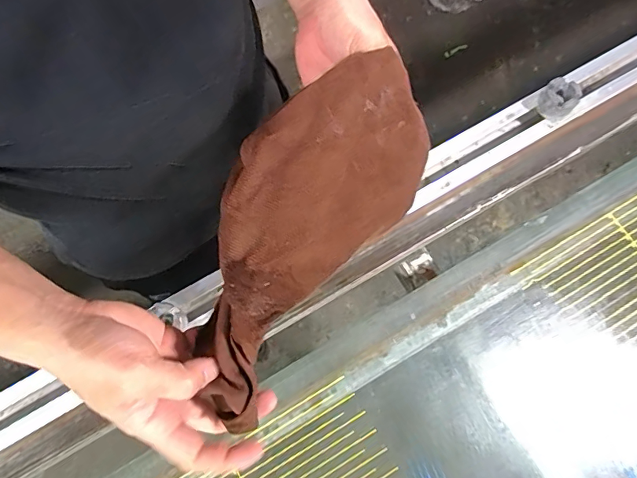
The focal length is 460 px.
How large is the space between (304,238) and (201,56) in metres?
0.152

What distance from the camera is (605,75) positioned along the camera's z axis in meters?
0.602

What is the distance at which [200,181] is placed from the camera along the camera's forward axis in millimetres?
426

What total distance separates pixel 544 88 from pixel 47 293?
1.795 ft

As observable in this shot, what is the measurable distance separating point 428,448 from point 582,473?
0.154 m

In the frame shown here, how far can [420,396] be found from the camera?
488 mm

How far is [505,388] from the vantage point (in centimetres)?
49.4

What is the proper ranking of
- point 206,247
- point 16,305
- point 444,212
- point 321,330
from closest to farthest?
point 16,305, point 444,212, point 206,247, point 321,330

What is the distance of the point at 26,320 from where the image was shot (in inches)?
11.57

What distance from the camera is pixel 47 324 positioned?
0.968ft

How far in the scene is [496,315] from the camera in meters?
0.519

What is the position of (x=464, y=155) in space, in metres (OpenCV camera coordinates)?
(0.176, -0.101, 0.571)

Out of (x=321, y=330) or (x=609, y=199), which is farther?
(x=321, y=330)

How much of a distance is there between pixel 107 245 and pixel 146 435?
0.229m

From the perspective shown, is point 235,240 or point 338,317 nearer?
point 235,240

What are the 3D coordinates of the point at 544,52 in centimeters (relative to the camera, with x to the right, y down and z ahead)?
(78.3, -64.9, 165.5)

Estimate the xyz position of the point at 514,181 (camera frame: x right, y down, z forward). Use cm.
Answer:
(22.9, -6.8, 55.9)

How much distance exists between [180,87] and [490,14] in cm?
174.4

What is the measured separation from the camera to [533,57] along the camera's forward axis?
5.386ft

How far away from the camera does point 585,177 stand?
4.947 ft

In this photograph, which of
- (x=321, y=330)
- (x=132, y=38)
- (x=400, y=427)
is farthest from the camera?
(x=321, y=330)

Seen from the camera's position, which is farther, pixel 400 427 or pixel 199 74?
pixel 400 427

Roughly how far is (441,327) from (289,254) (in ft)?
0.890
